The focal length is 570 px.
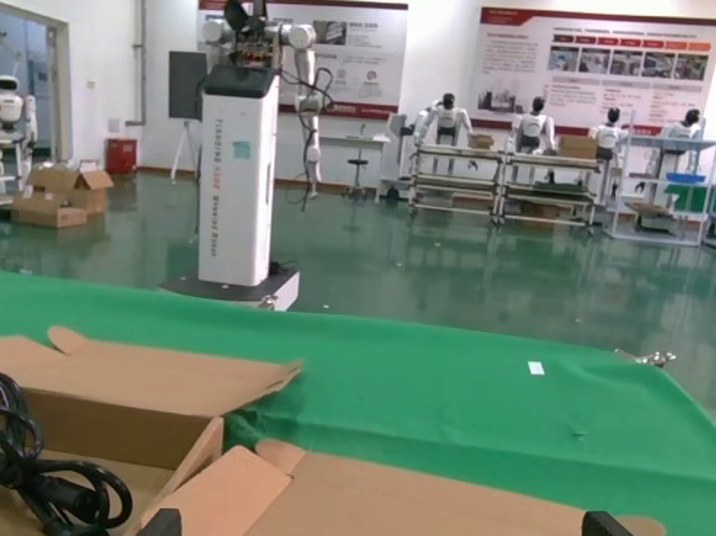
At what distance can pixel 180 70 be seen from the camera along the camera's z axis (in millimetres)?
6240

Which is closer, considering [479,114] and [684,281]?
[684,281]

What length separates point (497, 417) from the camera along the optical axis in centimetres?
58.0

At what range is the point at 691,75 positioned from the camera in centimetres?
609.5

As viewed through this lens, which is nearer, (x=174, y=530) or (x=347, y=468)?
(x=174, y=530)

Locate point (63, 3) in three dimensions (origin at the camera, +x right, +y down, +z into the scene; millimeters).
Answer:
(-3083, -2771, 5916)

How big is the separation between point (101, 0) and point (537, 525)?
7.388 meters

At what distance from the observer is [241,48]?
8.362 feet

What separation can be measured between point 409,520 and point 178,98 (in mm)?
6626

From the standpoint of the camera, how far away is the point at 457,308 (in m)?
3.491

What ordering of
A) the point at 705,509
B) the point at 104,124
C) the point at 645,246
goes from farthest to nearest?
1. the point at 104,124
2. the point at 645,246
3. the point at 705,509

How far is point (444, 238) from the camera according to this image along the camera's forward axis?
17.009 feet

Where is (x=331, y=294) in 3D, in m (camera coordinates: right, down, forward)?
(-0.164, 0.169, 3.545)

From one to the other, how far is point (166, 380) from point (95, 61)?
692.1 cm

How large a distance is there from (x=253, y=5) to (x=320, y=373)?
7.809 feet

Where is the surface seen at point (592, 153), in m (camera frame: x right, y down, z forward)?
(2.358, -1.148, 5.846)

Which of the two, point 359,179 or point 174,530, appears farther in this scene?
point 359,179

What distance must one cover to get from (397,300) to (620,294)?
1622mm

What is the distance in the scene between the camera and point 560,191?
5.997 meters

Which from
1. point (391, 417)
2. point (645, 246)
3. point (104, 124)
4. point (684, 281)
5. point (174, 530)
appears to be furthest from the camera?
point (104, 124)

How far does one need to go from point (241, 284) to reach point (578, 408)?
7.182ft

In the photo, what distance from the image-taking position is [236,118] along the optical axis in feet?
8.061

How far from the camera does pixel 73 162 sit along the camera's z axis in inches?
225.89
